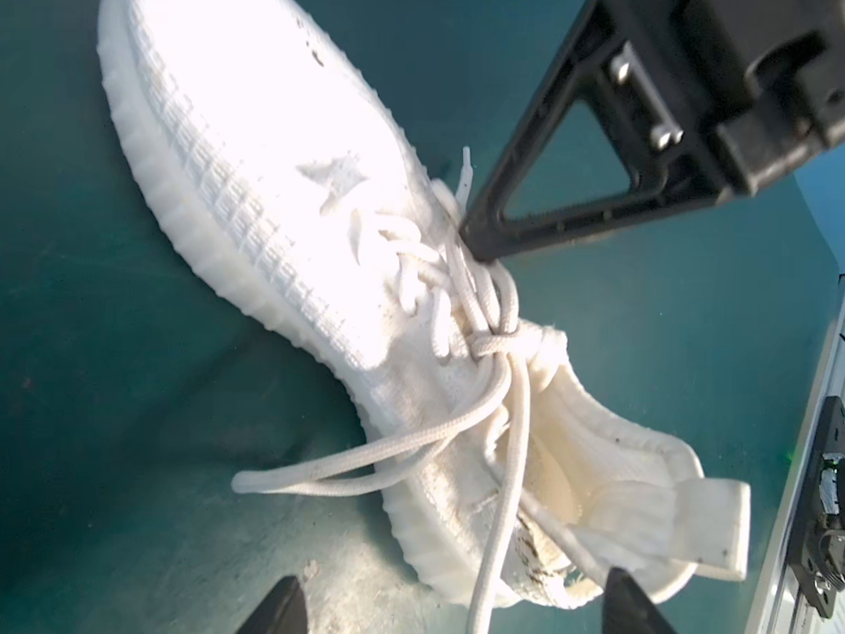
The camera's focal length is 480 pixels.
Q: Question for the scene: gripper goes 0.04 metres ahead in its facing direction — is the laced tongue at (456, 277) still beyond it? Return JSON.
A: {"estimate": true}
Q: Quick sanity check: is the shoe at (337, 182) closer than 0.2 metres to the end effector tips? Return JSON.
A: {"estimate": true}
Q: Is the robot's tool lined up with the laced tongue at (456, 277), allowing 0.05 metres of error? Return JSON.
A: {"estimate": true}
